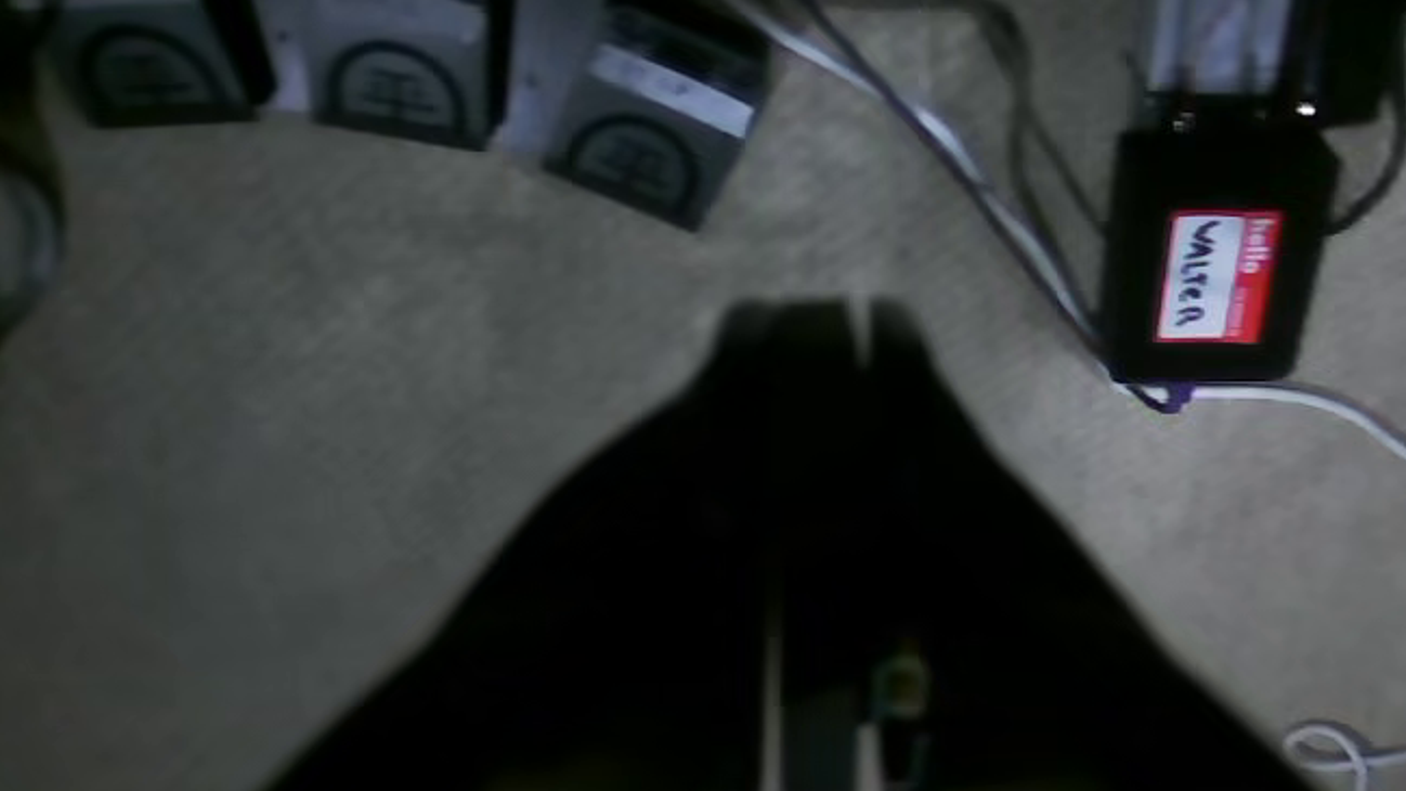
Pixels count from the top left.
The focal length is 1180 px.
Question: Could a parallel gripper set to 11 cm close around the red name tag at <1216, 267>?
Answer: yes

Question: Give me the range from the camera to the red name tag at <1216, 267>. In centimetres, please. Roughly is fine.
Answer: approx. 57 cm

